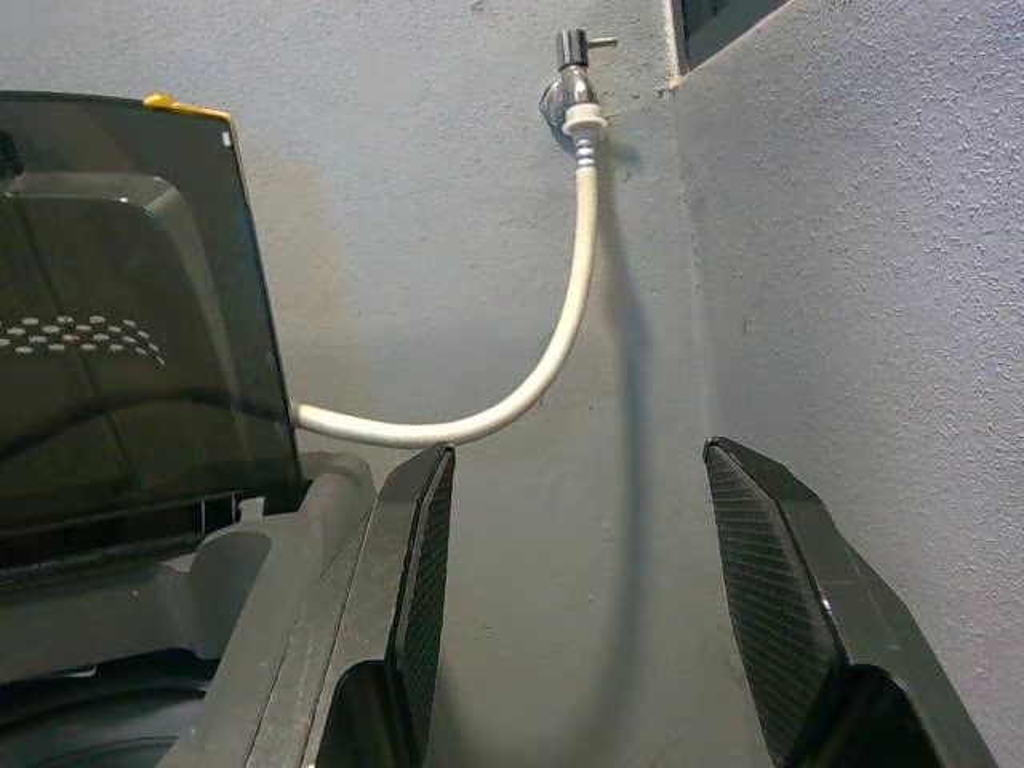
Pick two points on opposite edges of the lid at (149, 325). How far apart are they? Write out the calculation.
True size ≈ 29.1 cm
Edge pixels: (149, 106), (149, 546)
Apparent size = 546 − 106 = 440 px
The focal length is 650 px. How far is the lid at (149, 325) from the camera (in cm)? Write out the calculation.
Depth = focal length × true size ÷ apparent size = 650 × 29.1 ÷ 440 = 43.0 cm
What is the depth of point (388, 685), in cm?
6.8
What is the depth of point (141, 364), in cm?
44.6
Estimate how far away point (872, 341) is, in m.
0.43
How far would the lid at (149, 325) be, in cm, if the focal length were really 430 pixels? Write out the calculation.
Depth = focal length × true size ÷ apparent size = 430 × 29.1 ÷ 440 = 28.4 cm
